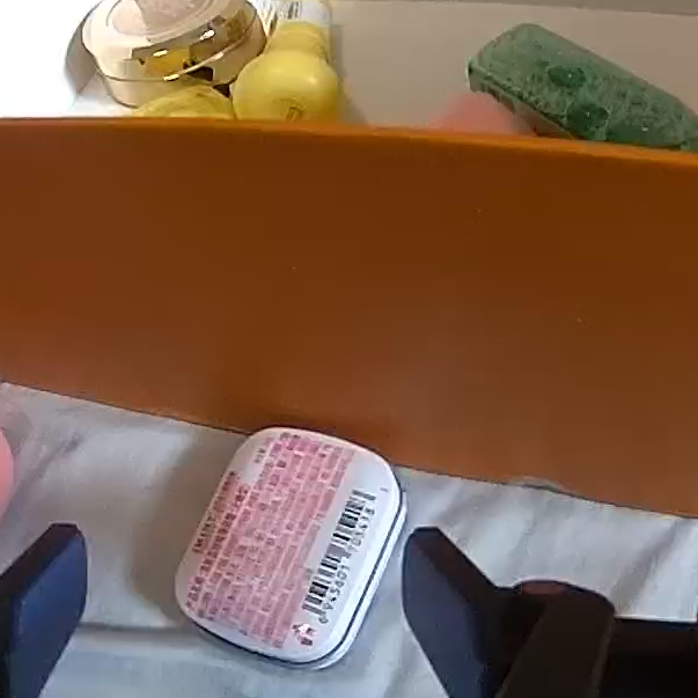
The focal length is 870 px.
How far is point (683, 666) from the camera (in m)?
0.078
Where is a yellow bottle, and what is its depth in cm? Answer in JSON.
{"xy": [287, 85], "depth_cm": 29.2}
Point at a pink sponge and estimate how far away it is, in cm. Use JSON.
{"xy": [477, 109], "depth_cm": 22.8}
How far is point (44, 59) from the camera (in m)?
0.352
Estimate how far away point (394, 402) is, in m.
0.200
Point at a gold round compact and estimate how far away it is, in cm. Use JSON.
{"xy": [170, 32], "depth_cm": 33.6}
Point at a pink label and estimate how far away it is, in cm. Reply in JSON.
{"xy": [292, 548], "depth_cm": 20.7}
